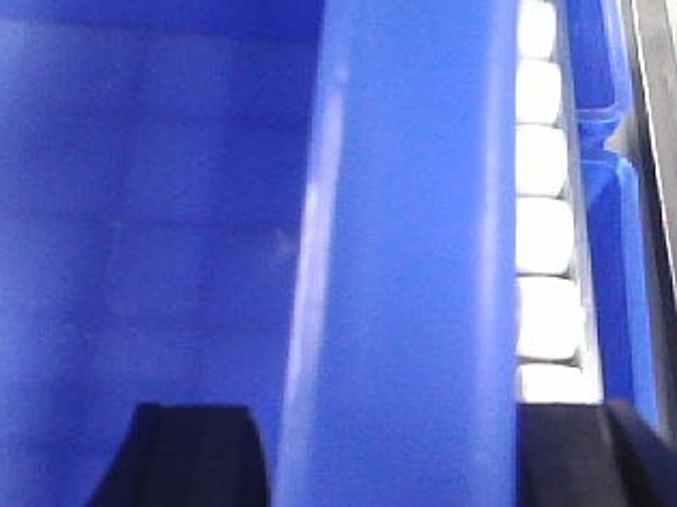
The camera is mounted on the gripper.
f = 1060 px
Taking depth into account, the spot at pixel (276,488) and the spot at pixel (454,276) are 2.4 cm apart.
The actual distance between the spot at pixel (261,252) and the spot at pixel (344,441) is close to 20.9 cm.
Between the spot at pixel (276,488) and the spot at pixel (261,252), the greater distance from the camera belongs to the spot at pixel (261,252).
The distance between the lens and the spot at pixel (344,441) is 9.1 cm.
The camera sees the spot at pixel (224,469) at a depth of 10.4 cm.
